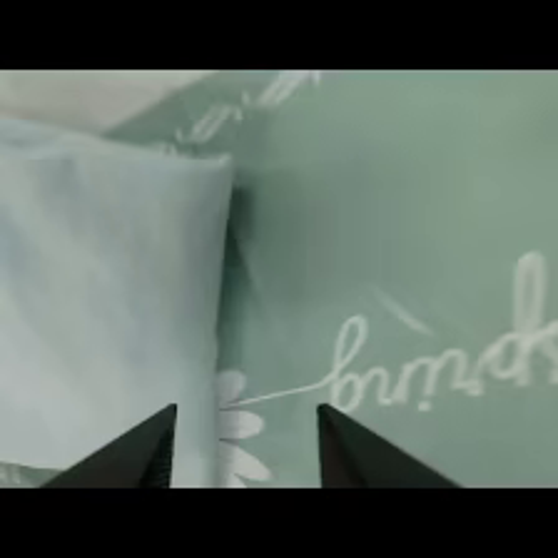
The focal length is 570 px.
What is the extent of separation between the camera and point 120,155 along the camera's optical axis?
248 millimetres

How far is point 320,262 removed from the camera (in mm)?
230

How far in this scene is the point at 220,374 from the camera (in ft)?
0.888

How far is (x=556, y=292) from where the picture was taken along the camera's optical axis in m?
0.189

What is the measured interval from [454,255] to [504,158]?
36 mm

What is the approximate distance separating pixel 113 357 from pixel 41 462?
0.090 m

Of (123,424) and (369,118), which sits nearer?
(369,118)

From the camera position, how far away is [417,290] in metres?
0.212

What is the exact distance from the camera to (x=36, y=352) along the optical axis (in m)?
0.296

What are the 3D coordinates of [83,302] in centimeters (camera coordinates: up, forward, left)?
(0.4, 27.5, 7.6)

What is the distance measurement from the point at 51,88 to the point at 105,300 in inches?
4.20

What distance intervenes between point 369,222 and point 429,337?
0.049m

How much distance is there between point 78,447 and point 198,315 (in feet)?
0.351

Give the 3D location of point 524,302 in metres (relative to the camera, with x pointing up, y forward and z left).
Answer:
(0.002, 0.194, -0.096)

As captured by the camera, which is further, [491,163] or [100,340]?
[100,340]

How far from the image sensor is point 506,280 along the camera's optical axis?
19.6cm

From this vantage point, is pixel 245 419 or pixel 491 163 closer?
pixel 491 163

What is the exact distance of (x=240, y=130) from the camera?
0.763ft

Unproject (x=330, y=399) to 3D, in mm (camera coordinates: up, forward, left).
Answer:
(-38, 244, -38)

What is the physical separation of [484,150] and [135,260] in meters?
0.146

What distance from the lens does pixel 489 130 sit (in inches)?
7.46
